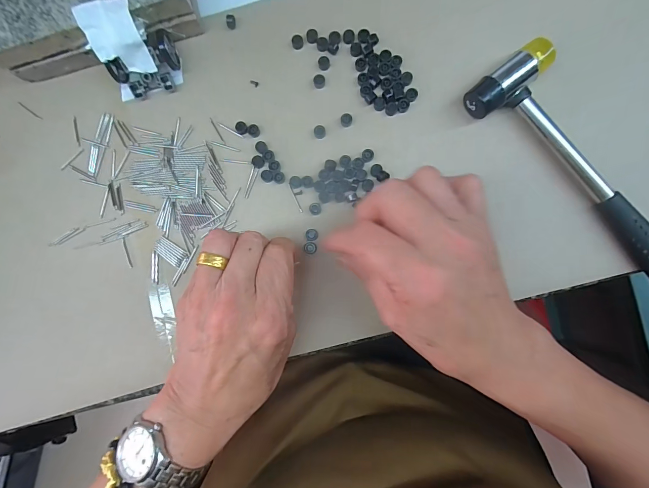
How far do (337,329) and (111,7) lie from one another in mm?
278

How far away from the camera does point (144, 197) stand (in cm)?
26.2

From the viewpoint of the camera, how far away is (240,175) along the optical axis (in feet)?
0.854

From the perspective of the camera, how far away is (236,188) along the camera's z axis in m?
0.261

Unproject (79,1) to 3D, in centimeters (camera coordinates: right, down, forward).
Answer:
(-17.1, -16.9, 23.3)

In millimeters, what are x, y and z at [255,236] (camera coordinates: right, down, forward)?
(-42, -4, 202)

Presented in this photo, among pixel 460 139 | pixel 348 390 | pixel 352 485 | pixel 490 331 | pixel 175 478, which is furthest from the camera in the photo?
pixel 348 390

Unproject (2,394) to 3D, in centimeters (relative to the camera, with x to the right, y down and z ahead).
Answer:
(-25.4, 11.9, 26.3)

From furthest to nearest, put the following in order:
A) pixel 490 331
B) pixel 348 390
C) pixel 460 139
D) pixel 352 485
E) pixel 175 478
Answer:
pixel 348 390 → pixel 460 139 → pixel 352 485 → pixel 175 478 → pixel 490 331

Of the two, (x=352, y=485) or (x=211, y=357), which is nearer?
(x=211, y=357)

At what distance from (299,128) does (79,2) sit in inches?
6.81

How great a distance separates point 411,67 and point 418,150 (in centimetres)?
6.4

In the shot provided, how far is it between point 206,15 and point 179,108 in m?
0.077

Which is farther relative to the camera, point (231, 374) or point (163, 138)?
point (163, 138)

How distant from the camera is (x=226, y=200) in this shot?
10.24 inches

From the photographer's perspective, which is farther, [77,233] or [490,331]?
[77,233]

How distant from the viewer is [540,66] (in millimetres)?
235

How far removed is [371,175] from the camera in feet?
0.830

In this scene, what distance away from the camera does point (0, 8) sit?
23.3 cm

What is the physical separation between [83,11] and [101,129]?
79 mm

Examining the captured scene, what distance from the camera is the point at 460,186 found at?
19.1cm

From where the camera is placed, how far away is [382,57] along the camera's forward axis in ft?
0.834

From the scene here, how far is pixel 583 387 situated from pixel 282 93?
0.932ft
